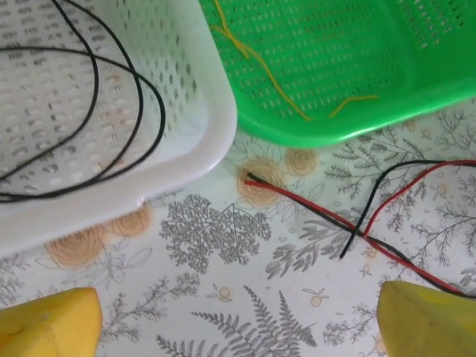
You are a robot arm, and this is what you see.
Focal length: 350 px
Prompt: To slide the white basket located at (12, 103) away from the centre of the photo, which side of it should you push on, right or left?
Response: Right.

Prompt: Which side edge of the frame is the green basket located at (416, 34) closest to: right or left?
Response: Right.

